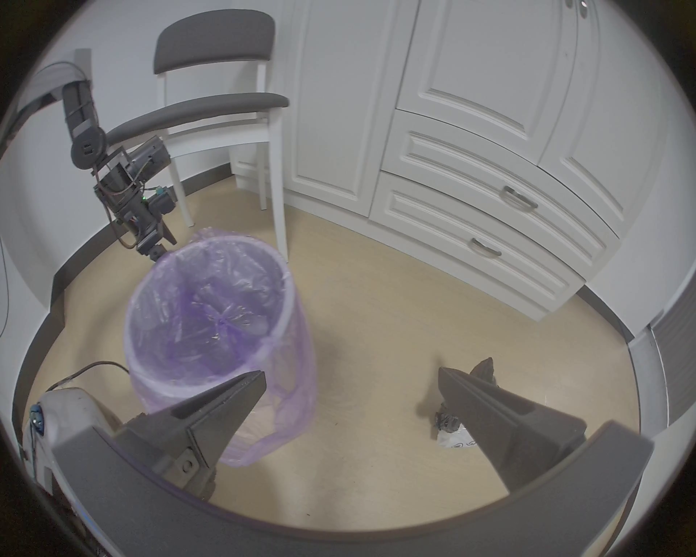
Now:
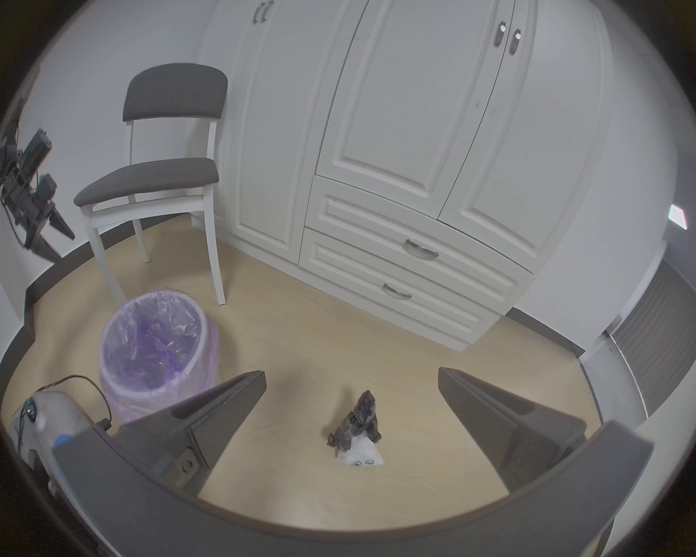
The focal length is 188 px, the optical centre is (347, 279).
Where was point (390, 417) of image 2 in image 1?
hidden
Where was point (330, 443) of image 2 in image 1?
[434, 423]
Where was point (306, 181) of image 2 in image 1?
[384, 117]
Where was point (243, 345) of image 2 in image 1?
[314, 308]
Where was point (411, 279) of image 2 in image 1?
[504, 234]
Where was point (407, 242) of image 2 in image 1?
[505, 188]
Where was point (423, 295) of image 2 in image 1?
[514, 253]
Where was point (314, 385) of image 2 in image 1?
[403, 354]
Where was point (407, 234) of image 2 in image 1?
[506, 179]
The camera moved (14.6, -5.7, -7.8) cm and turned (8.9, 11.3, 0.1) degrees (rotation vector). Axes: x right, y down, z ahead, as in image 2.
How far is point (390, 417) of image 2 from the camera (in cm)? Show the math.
In image 1: hidden, so can't triangulate
Depth by eye ≈ 46.1 cm
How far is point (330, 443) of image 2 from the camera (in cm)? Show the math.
In image 1: (434, 423)
Lens distortion: too large to triangulate
Depth by eye ≈ 32.8 cm
